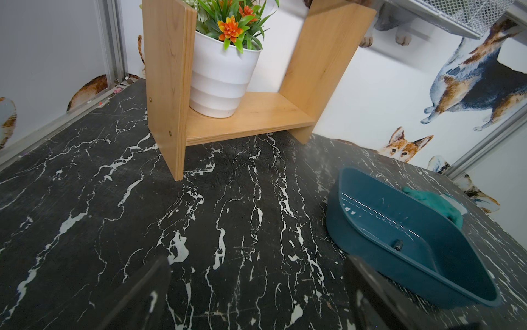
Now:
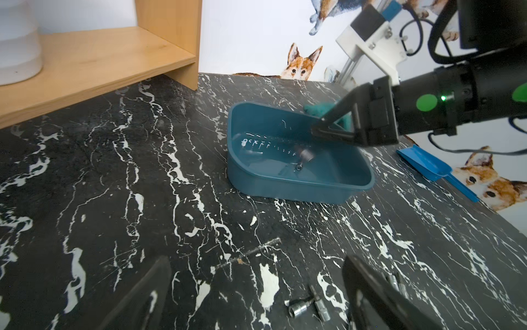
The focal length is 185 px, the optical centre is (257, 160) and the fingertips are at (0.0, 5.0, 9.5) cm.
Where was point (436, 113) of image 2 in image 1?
out of view
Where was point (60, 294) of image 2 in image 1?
[212, 254]
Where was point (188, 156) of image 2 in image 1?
[295, 195]
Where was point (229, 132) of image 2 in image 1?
[339, 188]
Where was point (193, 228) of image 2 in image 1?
[293, 254]
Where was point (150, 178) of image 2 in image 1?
[267, 200]
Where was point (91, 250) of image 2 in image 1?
[229, 234]
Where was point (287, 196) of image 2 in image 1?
[382, 267]
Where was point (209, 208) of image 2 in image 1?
[307, 244]
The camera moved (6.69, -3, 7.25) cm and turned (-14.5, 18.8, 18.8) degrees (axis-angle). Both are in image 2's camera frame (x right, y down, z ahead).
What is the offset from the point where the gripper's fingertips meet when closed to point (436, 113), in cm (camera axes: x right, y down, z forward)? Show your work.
In image 1: out of view, so can't triangulate
Depth ≈ 19.3 cm
Right of the camera ≈ 18.8 cm
Down from the camera ≈ -4.6 cm
Offset = (right, down, depth) − fingertips = (18.8, -4.6, 19.3) − (0.0, 5.0, 9.5) = (18.8, -9.6, 9.8) cm
Would closing now pinch that exact spot? no
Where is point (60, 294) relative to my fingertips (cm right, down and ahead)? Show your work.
In image 1: (212, 254)
Lens distortion: small
With the camera's turn undone = (212, 254) rotated by (14.5, -18.8, -18.8) degrees = (177, 227)
Disparity in x = 177 − 60 = 117 px
Pixels from centre = 177 − 257 = -80 px
Depth = (focal length × move right − pixels from centre × move ahead) / disparity = (185 × 6.69 − (-80) × 7.25) / 117 = (1237.65 − (-580)) / 117 = 1817.65 / 117 = 15.5 cm
Right of the camera ≈ -16.6 cm
Down from the camera ≈ 10.5 cm
Offset = (right, down, depth) − fingertips = (-16.6, 10.5, 15.5) − (0.0, 5.0, 9.5) = (-16.6, 5.5, 6.0) cm
Would closing now pinch that exact spot? no
